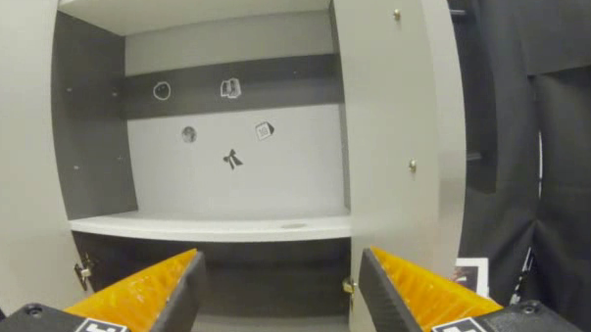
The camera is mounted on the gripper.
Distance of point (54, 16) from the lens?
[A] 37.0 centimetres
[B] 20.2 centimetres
[A]
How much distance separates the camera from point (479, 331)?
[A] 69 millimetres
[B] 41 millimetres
[A]
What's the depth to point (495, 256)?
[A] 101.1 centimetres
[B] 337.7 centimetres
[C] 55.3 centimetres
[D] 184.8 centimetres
[A]
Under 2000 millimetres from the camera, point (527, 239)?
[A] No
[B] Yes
[B]
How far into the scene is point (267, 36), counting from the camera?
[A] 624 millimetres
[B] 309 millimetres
[A]
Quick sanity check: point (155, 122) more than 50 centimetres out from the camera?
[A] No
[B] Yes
[B]
